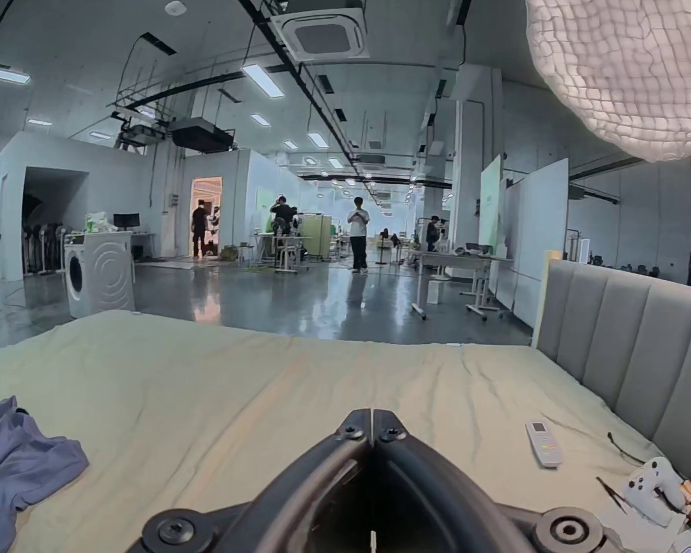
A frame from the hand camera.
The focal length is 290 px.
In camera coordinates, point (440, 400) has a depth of 23.9 inches.
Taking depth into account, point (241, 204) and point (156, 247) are 99.5 inches apart.
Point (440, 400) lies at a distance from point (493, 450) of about 7.8 inches.
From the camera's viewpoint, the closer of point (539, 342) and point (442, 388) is point (442, 388).
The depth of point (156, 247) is 252.1 inches.
